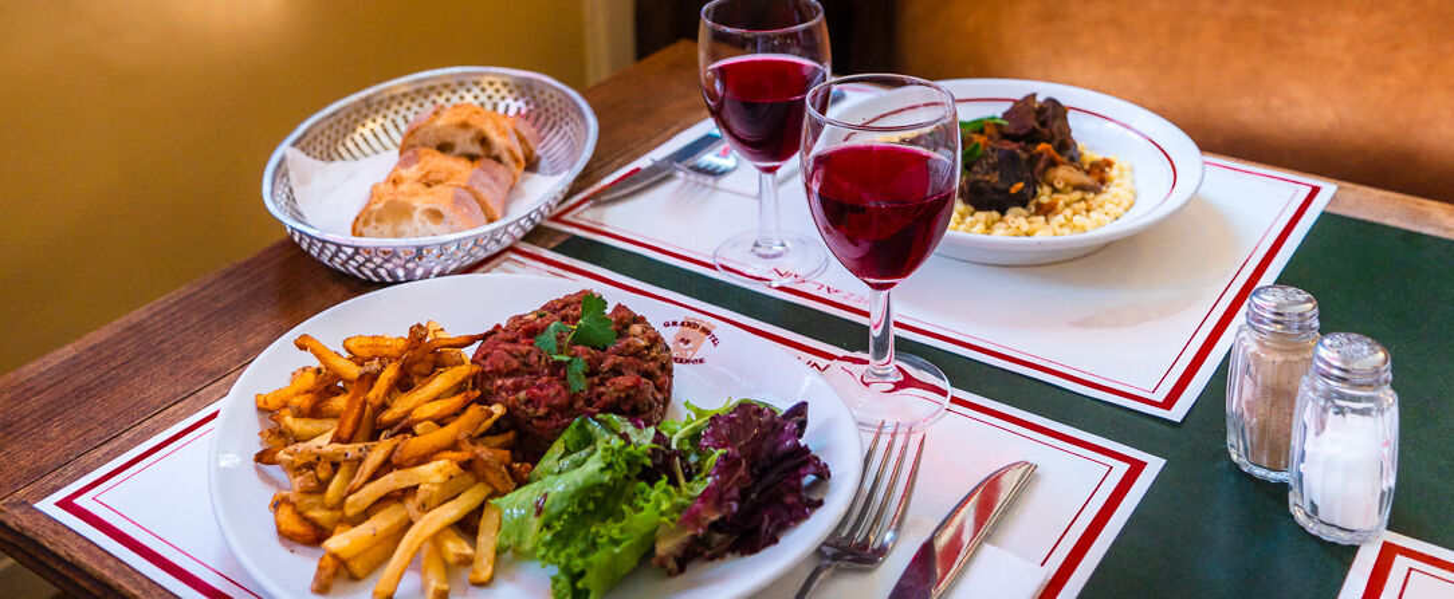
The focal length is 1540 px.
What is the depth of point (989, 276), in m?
0.83
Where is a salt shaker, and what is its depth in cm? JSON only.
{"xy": [1346, 441], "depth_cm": 62.2}
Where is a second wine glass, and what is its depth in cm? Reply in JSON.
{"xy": [883, 223], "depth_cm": 67.2}
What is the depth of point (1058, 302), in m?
0.80
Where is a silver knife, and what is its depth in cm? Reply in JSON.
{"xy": [659, 169], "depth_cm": 95.9}
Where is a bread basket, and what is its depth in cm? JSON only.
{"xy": [385, 131], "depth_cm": 99.8}
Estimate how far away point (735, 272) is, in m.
0.84
